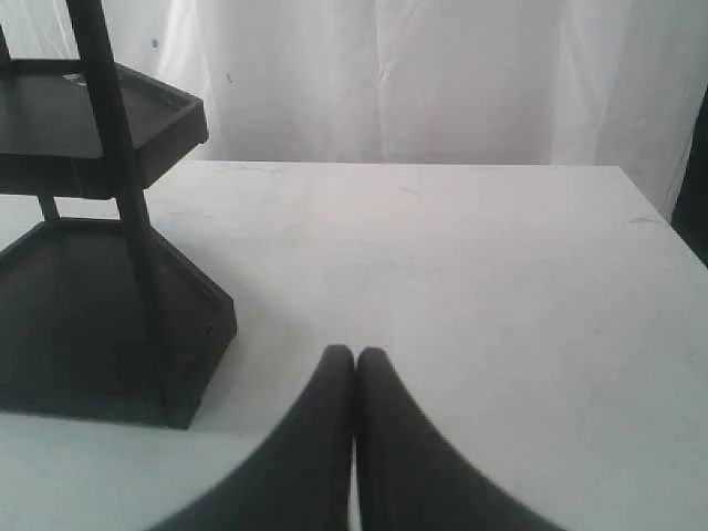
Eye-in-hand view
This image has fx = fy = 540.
Quick check: how far is point [127, 499] from the rack at [100, 277]? Roughly is fine.
=> 8 inches
Say the depth of point [621, 222]. Roughly is fine.
=> 21 inches
